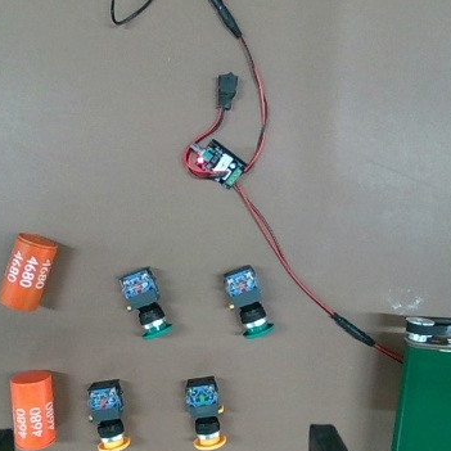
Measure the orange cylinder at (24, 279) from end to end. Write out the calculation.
True span: about 8.5 cm
Opposite edges: (15, 309), (39, 236)
Span in pixels = sqrt((39 - 15)^2 + (309 - 236)^2) = 77 px
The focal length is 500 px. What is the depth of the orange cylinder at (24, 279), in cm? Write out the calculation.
Distance = focal length * true span / span in pixels = 500 * 8.5 / 77 = 55.2 cm
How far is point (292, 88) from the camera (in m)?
0.56
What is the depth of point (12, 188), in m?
0.58
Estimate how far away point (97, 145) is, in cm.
57.0
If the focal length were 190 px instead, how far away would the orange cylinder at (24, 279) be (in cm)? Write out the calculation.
Distance = focal length * true span / span in pixels = 190 * 8.5 / 77 = 21.0 cm
